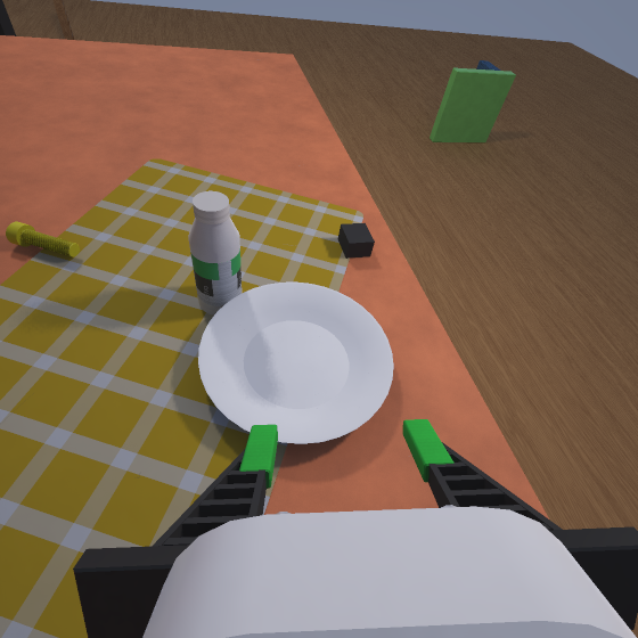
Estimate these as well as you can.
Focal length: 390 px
Input: For the log: distance between the surface at (154,471) and the bolt near (40,240)?
[A] 17.8 centimeters
[B] 29.3 centimeters
Output: [B]
Input: Between the plate near (296,361) and the block near (356,240), what's the distance?
[A] 18.3 centimeters
[B] 11.3 centimeters
Output: [A]
Input: depth of the block near (356,240)
[A] 8.6 centimeters
[B] 15.2 centimeters
[C] 27.0 centimeters
[D] 47.9 centimeters
Output: [D]
Input: Check whether the distance from the camera to the surface at (497,164) exceeds 120 centimeters.
[A] No
[B] Yes
Output: [B]
Input: Please tell me the depth of the bolt near (40,240) as seen from the camera.
[A] 42.2 centimeters
[B] 21.0 centimeters
Output: [A]
